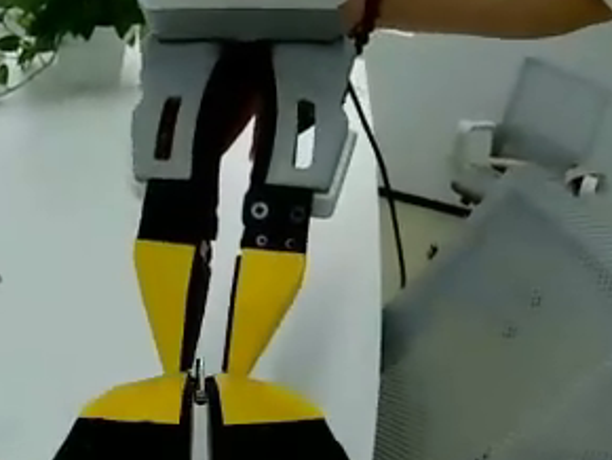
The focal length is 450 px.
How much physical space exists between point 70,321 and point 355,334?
0.672ft

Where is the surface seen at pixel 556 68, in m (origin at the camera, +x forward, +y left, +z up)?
(1.739, -1.202, 0.672)

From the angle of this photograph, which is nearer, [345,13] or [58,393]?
[345,13]

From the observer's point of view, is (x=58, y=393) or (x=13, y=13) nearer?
(x=58, y=393)

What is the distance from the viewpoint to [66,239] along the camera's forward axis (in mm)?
346

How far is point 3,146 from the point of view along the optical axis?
1.546 ft

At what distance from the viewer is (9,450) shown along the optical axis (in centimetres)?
17.5

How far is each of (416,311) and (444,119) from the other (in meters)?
2.20

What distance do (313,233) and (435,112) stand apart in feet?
6.88

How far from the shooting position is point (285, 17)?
5.56 inches

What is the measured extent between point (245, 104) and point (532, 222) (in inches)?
8.38

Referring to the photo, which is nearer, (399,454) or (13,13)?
(399,454)

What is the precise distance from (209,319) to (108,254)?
0.363ft

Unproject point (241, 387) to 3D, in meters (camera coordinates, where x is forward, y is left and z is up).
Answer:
(0.104, 0.014, -0.039)

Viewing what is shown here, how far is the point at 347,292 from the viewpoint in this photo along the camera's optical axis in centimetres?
37.5

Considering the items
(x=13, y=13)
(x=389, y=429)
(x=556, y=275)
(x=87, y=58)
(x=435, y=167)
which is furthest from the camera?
(x=435, y=167)

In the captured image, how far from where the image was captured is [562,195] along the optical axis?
0.847ft

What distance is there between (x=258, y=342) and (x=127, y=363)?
161 mm

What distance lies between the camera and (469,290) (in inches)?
12.17

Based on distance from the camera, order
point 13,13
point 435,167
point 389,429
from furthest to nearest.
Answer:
point 435,167, point 13,13, point 389,429

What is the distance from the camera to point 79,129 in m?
0.57

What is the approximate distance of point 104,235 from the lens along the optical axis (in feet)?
1.20

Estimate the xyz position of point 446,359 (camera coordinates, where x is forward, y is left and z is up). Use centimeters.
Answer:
(29.9, -10.3, -9.2)
